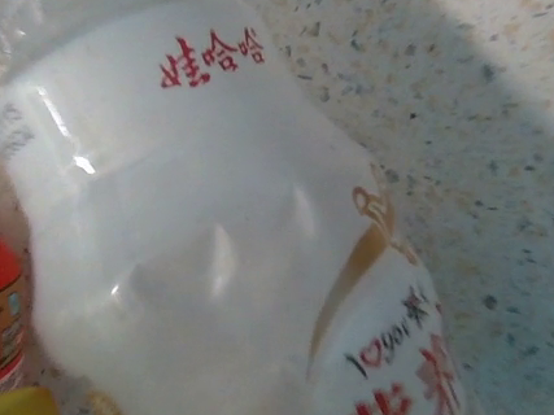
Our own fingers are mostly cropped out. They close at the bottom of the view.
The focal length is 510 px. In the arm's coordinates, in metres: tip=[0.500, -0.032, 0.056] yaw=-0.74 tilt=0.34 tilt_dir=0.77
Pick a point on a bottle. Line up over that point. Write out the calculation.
Bottle: pixel (230, 280)
Where the gripper would land: (310, 412)
Gap right in the picture ≈ -0.011 m
Gap up in the picture ≈ 0.030 m
Picture right, in the arm's axes = (cos(yaw), sin(yaw)) = (cos(-0.74), sin(-0.74)) = (0.738, -0.674)
Picture up, in the arm's axes = (-sin(yaw), cos(yaw)) = (0.674, 0.738)
Move = gap right × picture right + gap up × picture up = -0.011 × (0.738, -0.674) + 0.030 × (0.674, 0.738) = (0.012, 0.030) m
Goal = tip + move = (0.500, -0.032) + (0.012, 0.030) = (0.512, -0.002) m
Distance to move = √(0.012² + 0.030²) = 0.032 m
Lined up to begin with (within 0.02 m)? 0.032 ≥ 0.02, so no
